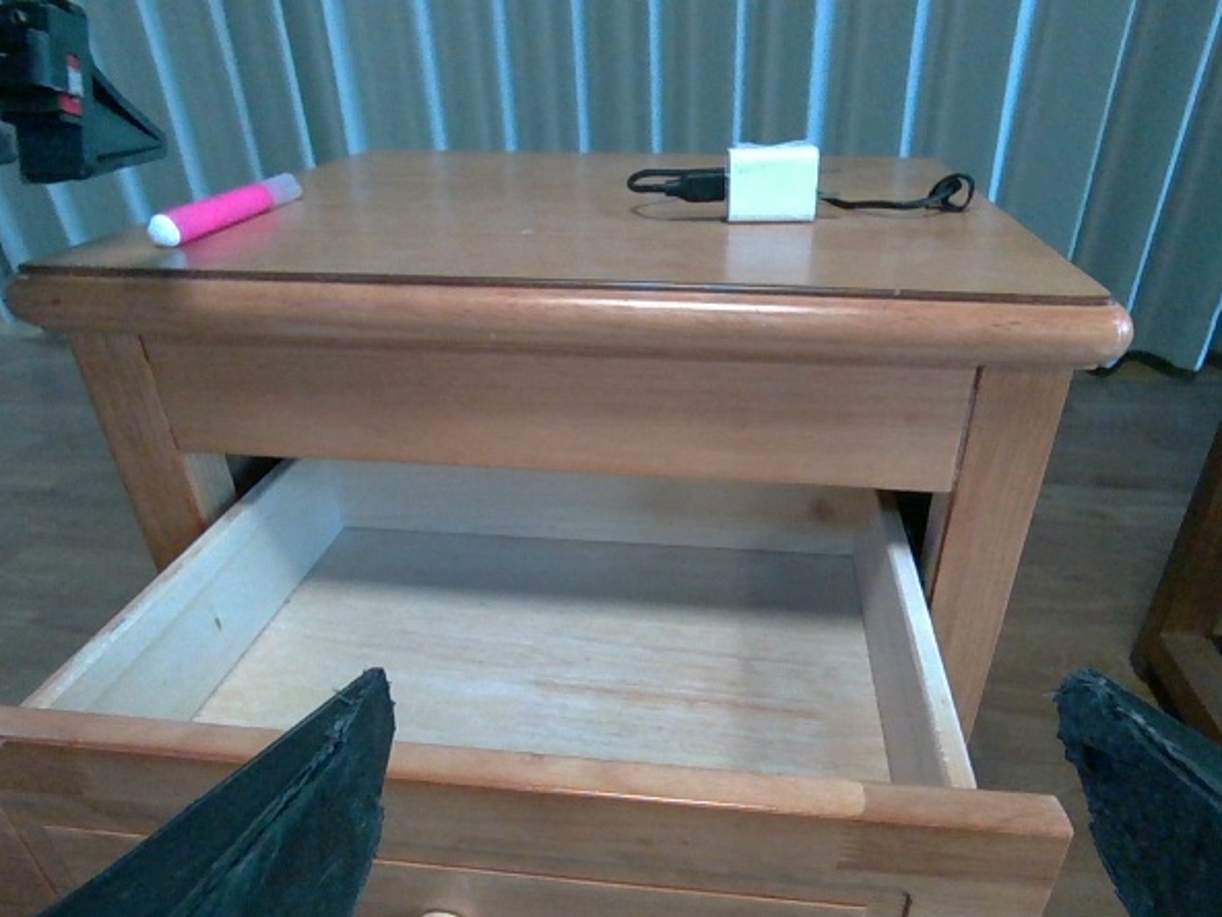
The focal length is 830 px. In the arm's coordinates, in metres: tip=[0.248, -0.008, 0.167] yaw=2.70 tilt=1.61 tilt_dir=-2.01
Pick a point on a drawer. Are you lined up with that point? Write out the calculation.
Drawer: pixel (721, 845)
Where the gripper would land, going straight down: below the image
Error right in the image: about 0.011 m
Error up in the image: about 0.089 m
Image right, in the arm's axes = (cos(yaw), sin(yaw)) = (cos(2.70), sin(2.70)) = (-0.904, 0.427)
Image up, in the arm's axes = (-sin(yaw), cos(yaw)) = (-0.427, -0.904)
Move = error right * image right + error up * image up = 0.011 * (-0.904, 0.427) + 0.089 * (-0.427, -0.904) = (-0.048, -0.076) m
New position = tip + move = (0.248, -0.008) + (-0.048, -0.076) = (0.200, -0.084) m
Length of the move = sqrt((-0.048)^2 + (-0.076)^2) = 0.090 m
Lined up (within 0.02 m)? 0.090 >= 0.02, so no
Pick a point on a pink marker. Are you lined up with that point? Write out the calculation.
Pink marker: pixel (188, 222)
Where the gripper would land, going straight down: below the image
Error right in the image: about -0.242 m
Error up in the image: about 0.352 m
Image right, in the arm's axes = (cos(yaw), sin(yaw)) = (cos(2.70), sin(2.70)) = (-0.904, 0.427)
Image up, in the arm's axes = (-sin(yaw), cos(yaw)) = (-0.427, -0.904)
Move = error right * image right + error up * image up = -0.242 * (-0.904, 0.427) + 0.352 * (-0.427, -0.904) = (0.068, -0.422) m
New position = tip + move = (0.248, -0.008) + (0.068, -0.422) = (0.316, -0.430) m
Length of the move = sqrt(0.068^2 + (-0.422)^2) = 0.427 m
Lined up (within 0.02 m)? 0.427 >= 0.02, so no
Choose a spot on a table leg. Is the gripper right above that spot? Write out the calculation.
Table leg: pixel (1020, 401)
Where the gripper would land, going straight down: below the image
Error right in the image: about 0.150 m
Error up in the image: about 0.253 m
Image right, in the arm's axes = (cos(yaw), sin(yaw)) = (cos(2.70), sin(2.70)) = (-0.904, 0.427)
Image up, in the arm's axes = (-sin(yaw), cos(yaw)) = (-0.427, -0.904)
Move = error right * image right + error up * image up = 0.150 * (-0.904, 0.427) + 0.253 * (-0.427, -0.904) = (-0.244, -0.165) m
New position = tip + move = (0.248, -0.008) + (-0.244, -0.165) = (0.004, -0.173) m
Length of the move = sqrt((-0.244)^2 + (-0.165)^2) = 0.295 m
Lined up (within 0.02 m)? 0.295 >= 0.02, so no
